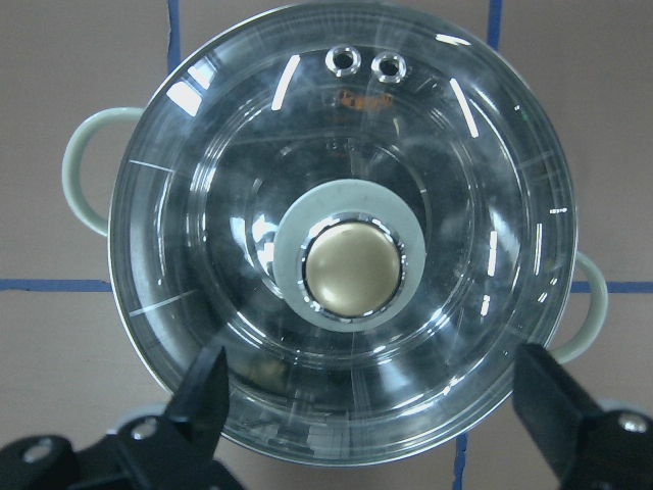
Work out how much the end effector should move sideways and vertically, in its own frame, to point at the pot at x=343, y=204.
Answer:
Aligning the claw with the pot at x=343, y=204 in gripper coordinates takes 0.9 centimeters left and 4.5 centimeters up.
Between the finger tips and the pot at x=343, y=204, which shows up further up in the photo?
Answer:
The pot at x=343, y=204 is further up in the photo.
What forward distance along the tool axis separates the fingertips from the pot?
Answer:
The pot lies ahead of the gripper tips, along the gripper axis, by 5.3 centimeters.
